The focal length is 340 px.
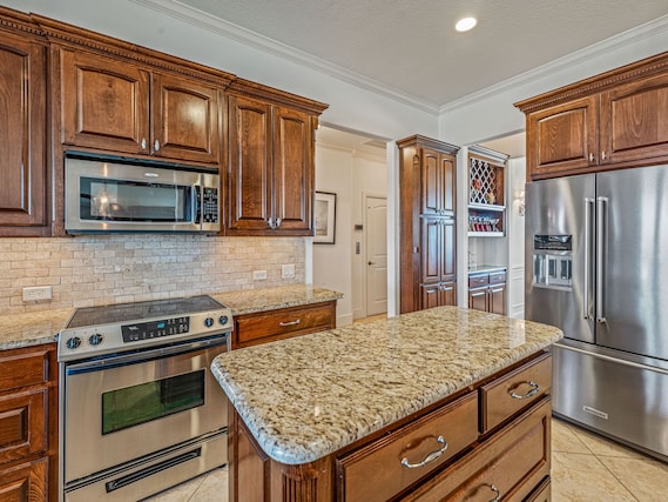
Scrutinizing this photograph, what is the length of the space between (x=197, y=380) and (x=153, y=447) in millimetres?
382

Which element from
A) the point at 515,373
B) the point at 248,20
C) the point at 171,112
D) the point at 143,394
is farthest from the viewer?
the point at 248,20

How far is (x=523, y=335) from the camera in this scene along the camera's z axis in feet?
4.33

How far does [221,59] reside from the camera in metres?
2.64

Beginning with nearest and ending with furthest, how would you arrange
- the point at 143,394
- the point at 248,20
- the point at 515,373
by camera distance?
1. the point at 515,373
2. the point at 143,394
3. the point at 248,20

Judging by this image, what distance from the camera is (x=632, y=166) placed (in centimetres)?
219

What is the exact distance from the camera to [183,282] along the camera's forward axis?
2.52 metres

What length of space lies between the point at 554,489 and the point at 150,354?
234cm

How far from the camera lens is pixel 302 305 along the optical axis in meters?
2.39

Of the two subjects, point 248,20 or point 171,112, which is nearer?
point 171,112

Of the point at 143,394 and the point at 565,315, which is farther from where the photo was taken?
the point at 565,315

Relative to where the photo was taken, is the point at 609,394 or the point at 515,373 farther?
the point at 609,394

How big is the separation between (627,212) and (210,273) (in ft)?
9.52

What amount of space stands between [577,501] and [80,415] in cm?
259

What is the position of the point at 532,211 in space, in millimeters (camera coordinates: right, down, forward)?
(1568, -314, 2652)

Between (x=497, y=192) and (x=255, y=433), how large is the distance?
552 cm

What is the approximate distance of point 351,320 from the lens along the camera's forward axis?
18.1ft

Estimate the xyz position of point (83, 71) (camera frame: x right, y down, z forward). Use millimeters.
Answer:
(-1346, -968, 1878)

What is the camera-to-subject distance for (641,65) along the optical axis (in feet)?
6.91

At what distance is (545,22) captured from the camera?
248cm

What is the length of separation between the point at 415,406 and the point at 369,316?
5.20 metres

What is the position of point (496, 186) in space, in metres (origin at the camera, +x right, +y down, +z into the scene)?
(2.56, -1.02, 5.32)

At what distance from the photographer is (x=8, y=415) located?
152 cm
